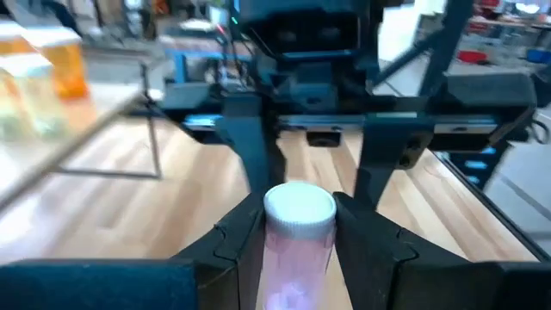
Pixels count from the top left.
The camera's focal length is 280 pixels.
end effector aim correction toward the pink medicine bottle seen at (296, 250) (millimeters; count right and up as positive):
(-3, -8)
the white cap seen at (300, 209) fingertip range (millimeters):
13
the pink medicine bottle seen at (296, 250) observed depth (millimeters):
97
